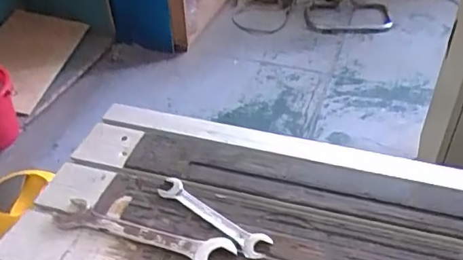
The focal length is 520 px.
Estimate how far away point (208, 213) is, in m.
0.71
